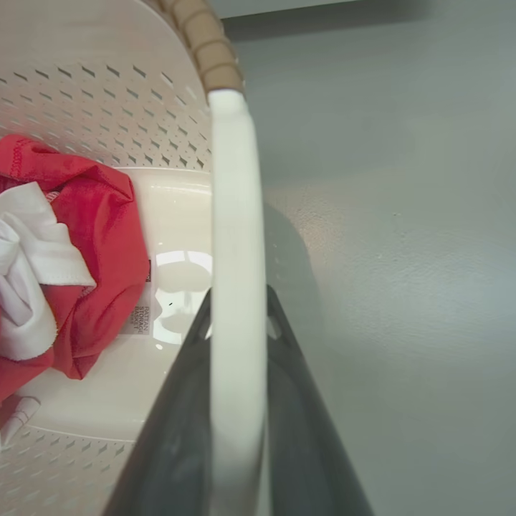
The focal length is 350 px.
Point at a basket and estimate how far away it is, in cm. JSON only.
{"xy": [99, 76], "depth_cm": 15.2}
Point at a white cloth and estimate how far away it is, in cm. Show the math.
Pixel: (29, 256)
Endpoints: (11, 188), (53, 340)
Size in the image = sqrt((53 - 11)**2 + (340 - 188)**2) = 158 px
Physical size ~ 8.2 cm
Depth = focal length * physical size / size in the image = 350 * 8.2 / 158 = 18.2 cm
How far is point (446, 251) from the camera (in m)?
0.199
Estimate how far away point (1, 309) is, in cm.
17.3
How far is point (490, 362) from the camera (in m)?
0.192
